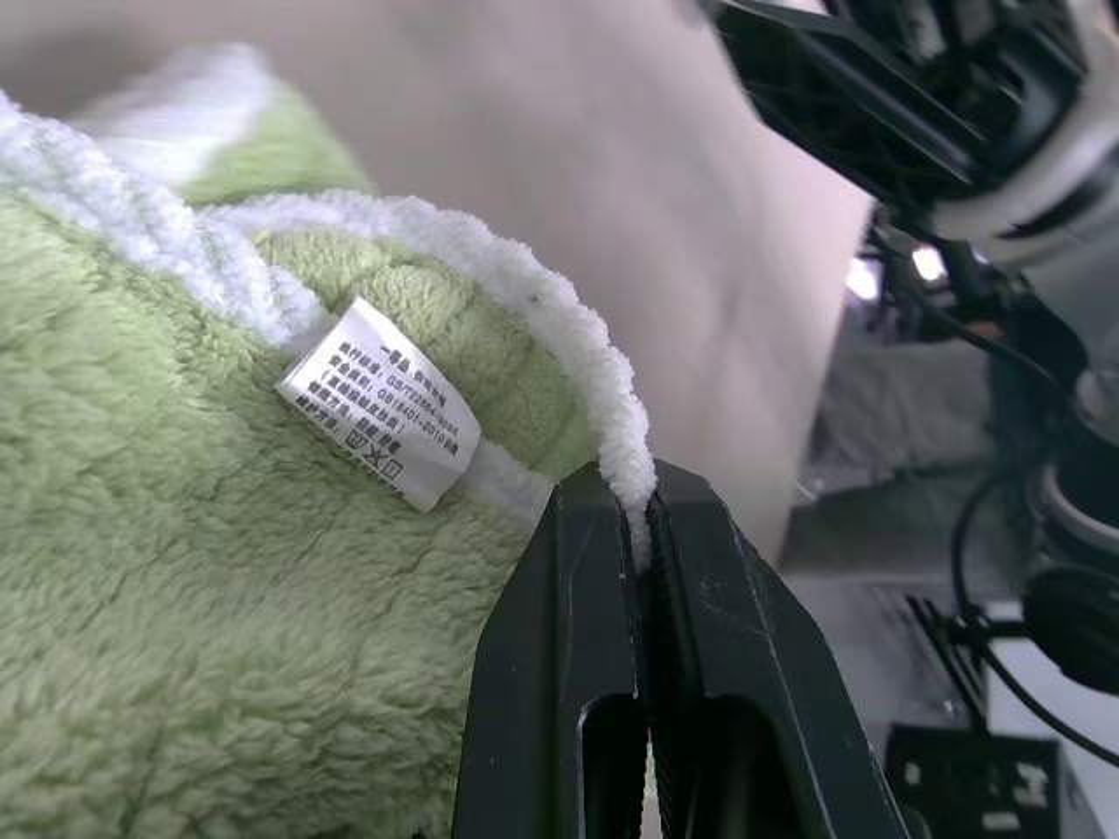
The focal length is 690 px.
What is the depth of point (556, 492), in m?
0.079
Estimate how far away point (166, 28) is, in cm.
12.1
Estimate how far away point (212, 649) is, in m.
0.074
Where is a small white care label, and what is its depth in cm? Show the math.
Pixel: (376, 404)
Edge pixels: (319, 342), (461, 477)
Size in the image = √((461 − 319)² + (477 − 342)²) = 196 px
True size ≈ 2.8 cm
Depth = focal length × true size ÷ size in the image = 690 × 2.8 ÷ 196 = 9.9 cm
